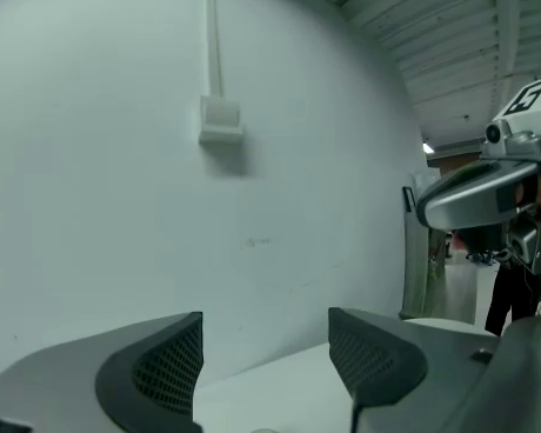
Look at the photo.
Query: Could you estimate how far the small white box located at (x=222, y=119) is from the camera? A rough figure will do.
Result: Approx. 319 millimetres
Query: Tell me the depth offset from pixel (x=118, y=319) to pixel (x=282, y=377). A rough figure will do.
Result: Approx. 92 millimetres
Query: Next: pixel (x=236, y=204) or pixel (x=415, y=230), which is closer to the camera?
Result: Pixel (x=236, y=204)
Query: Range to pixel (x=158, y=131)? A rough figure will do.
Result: Approx. 292 millimetres
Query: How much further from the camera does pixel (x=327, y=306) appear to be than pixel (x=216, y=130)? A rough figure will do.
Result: Approx. 203 millimetres
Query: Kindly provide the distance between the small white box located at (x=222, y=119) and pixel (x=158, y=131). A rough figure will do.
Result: Approx. 127 millimetres
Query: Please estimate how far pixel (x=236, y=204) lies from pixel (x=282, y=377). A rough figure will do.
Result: Approx. 419 millimetres
